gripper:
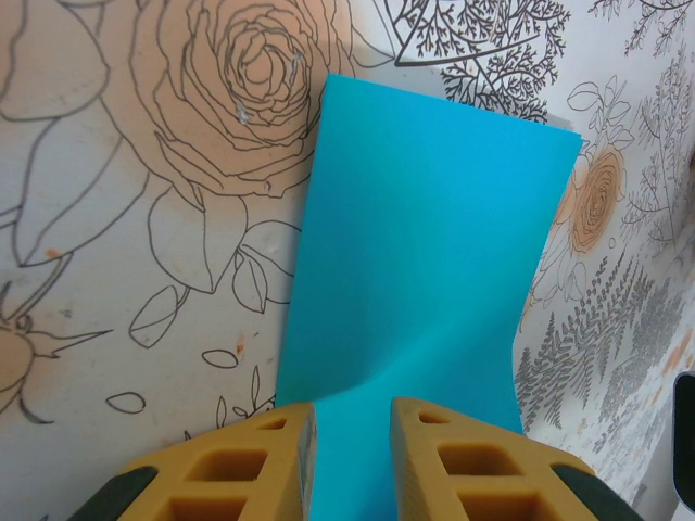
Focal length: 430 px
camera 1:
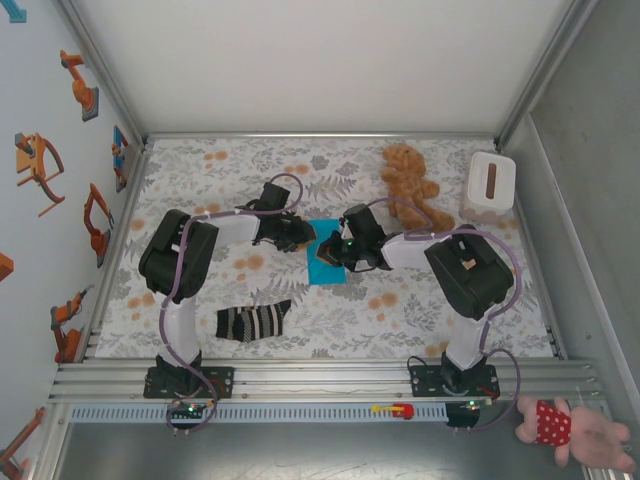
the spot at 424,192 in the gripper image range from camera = 3.7 in
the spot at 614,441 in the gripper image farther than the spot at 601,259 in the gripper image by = 6.1 in
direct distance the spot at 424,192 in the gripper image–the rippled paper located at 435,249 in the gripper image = 0.6 in
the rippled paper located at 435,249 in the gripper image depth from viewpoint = 4.0 in
